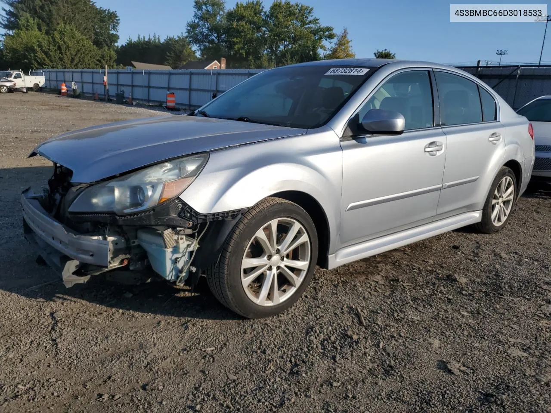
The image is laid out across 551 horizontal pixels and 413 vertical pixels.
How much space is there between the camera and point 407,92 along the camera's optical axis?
3.89 metres

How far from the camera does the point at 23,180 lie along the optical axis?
643 cm

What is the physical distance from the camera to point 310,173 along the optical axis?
9.88ft

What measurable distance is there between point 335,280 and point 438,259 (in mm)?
1138

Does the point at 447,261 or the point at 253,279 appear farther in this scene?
the point at 447,261

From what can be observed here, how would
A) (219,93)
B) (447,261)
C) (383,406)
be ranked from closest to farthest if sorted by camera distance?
(383,406) → (447,261) → (219,93)

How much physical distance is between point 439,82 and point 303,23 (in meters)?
69.2

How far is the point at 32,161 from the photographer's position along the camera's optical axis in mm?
7766

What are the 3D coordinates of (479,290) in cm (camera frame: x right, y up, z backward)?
(154, -63, -361)

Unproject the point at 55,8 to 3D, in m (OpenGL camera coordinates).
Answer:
(-33.14, 29.83, -72.00)

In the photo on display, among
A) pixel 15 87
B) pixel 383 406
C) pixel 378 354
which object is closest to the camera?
pixel 383 406

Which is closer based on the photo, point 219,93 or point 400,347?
point 400,347

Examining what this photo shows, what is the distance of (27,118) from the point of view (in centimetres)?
1667

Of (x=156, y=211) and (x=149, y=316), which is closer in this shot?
(x=156, y=211)

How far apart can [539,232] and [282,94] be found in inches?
131

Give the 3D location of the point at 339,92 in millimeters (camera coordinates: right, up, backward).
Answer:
(479, 848, -3562)

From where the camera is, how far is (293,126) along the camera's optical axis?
337 cm

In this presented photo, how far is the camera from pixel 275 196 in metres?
2.93

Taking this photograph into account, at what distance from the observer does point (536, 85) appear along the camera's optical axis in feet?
48.0

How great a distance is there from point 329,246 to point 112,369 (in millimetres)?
1546

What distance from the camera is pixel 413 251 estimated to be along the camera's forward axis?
4414 mm

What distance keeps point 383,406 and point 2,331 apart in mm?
2146

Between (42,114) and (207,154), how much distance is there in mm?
18772
